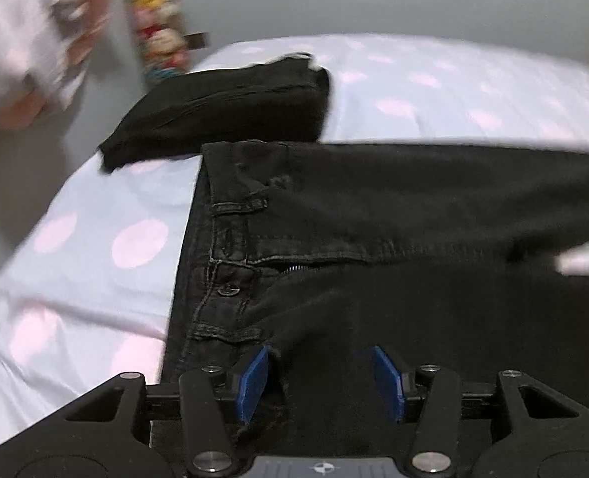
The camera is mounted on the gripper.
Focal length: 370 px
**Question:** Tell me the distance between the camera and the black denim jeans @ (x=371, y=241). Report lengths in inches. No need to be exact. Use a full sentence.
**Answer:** From where the picture was taken, the black denim jeans @ (x=371, y=241) are about 12 inches away.

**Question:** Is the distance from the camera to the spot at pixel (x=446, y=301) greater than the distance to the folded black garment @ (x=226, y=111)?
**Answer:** no

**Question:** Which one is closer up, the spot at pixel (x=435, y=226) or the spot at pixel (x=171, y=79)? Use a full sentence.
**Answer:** Depth-wise, of the spot at pixel (x=435, y=226) and the spot at pixel (x=171, y=79), the nearer is the spot at pixel (x=435, y=226).

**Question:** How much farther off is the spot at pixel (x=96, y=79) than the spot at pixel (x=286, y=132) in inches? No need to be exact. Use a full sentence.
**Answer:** Along the optical axis, the spot at pixel (x=96, y=79) is offset behind the spot at pixel (x=286, y=132) by 37 inches.

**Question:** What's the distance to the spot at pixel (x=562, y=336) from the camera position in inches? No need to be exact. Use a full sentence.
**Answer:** Measured from the camera, the spot at pixel (x=562, y=336) is 9 inches away.

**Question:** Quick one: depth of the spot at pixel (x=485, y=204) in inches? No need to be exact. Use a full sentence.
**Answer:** Measured from the camera, the spot at pixel (x=485, y=204) is 13 inches away.

